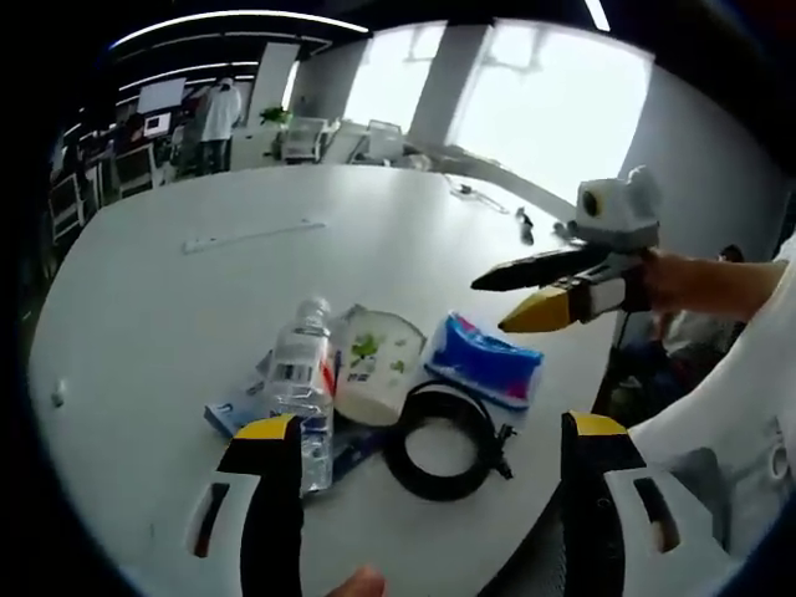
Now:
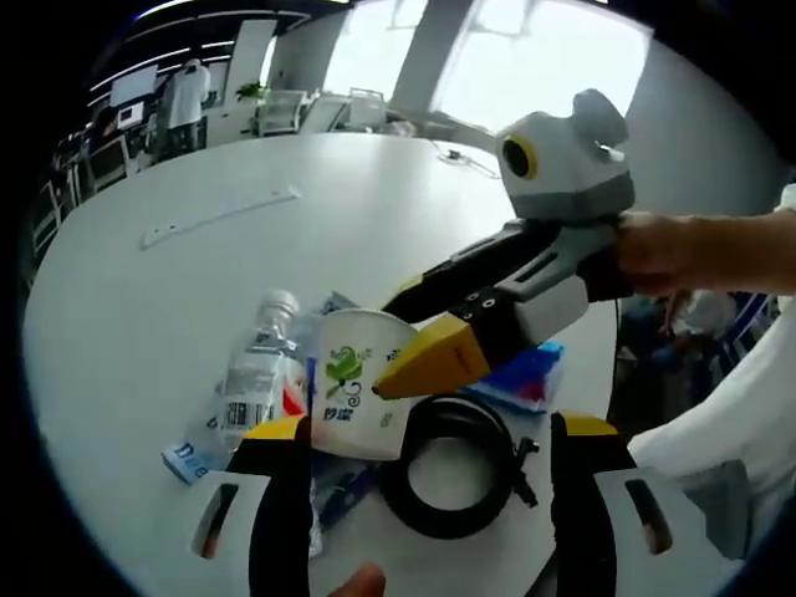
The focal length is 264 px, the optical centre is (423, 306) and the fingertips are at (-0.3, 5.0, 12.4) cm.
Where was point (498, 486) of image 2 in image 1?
[480, 461]
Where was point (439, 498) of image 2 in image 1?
[431, 465]
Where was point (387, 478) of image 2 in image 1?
[388, 444]
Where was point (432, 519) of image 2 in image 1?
[424, 482]
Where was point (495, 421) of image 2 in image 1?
[480, 409]
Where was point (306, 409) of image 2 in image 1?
[334, 377]
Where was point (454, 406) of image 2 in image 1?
[445, 395]
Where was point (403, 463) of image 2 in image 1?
[402, 433]
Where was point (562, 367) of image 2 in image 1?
[542, 372]
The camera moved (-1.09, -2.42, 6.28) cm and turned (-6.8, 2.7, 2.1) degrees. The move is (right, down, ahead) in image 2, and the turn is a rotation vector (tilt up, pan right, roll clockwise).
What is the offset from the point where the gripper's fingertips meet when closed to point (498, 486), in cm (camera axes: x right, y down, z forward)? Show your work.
Same point in image 1: (480, 461)
Lens distortion: too large to triangulate
Depth ≈ 16.1 cm
Right of the camera ≈ 5.6 cm
Down from the camera ≈ 13.7 cm
From the fingertips = (right, down, depth) − fingertips = (5.6, 13.7, 16.1) − (-0.3, 5.0, 12.4) = (5.9, 8.7, 3.7) cm
Between the fingers? no
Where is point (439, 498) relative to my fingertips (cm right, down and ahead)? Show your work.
Same point in image 1: (431, 465)
Lens distortion: too large to triangulate
Depth ≈ 15.4 cm
Right of the camera ≈ 1.1 cm
Down from the camera ≈ 13.8 cm
From the fingertips = (right, down, depth) − fingertips = (1.1, 13.8, 15.4) − (-0.3, 5.0, 12.4) = (1.4, 8.8, 3.0) cm
Between the fingers? no
